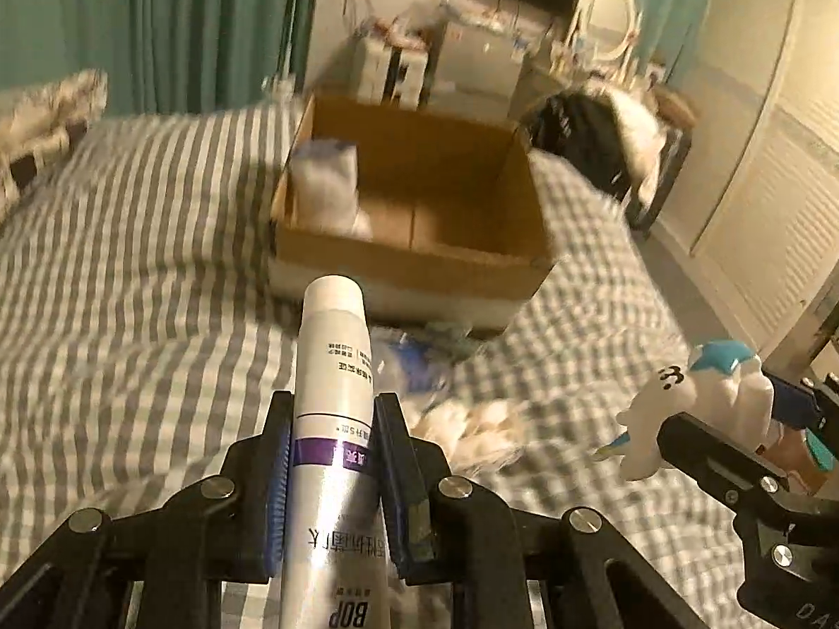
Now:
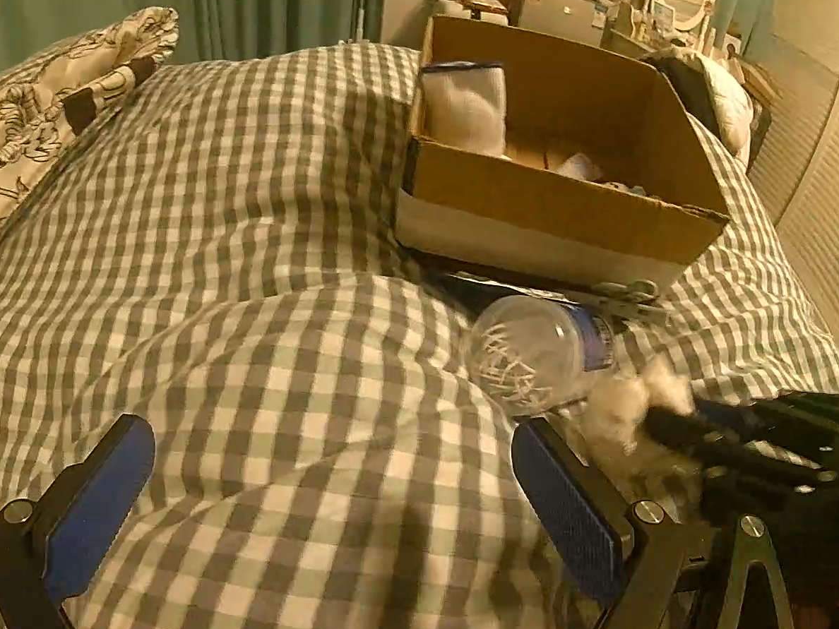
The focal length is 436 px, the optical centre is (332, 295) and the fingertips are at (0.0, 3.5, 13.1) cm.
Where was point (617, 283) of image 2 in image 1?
[449, 322]
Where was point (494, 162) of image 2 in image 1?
[330, 236]
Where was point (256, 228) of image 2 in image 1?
[163, 283]
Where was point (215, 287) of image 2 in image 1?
[131, 331]
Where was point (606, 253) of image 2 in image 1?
[442, 297]
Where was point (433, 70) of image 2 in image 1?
[299, 153]
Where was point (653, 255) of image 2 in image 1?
[487, 296]
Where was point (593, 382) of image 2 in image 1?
[427, 402]
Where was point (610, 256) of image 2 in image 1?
[446, 300]
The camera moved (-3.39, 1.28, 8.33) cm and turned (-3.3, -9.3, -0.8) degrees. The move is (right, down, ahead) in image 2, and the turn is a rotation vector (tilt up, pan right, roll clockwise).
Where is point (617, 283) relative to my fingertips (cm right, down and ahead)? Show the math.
In image 1: (449, 322)
Lens distortion: too large to triangulate
Depth by eye ≈ 25.0 cm
Right of the camera ≈ 19.3 cm
Down from the camera ≈ -0.8 cm
From the fingertips = (right, down, depth) − fingertips = (19.3, -0.8, 25.0) − (0.0, 3.5, 13.1) = (19.3, -4.3, 11.9) cm
Is that point where the fingertips would close? no
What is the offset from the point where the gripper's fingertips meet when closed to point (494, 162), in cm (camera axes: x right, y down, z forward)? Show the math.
In image 1: (330, 236)
Lens distortion: too large to triangulate
Depth by eye ≈ 20.5 cm
Right of the camera ≈ 8.3 cm
Down from the camera ≈ -6.9 cm
From the fingertips = (right, down, depth) − fingertips = (8.3, -6.9, 20.5) − (0.0, 3.5, 13.1) = (8.3, -10.4, 7.4) cm
Is that point where the fingertips would close? no
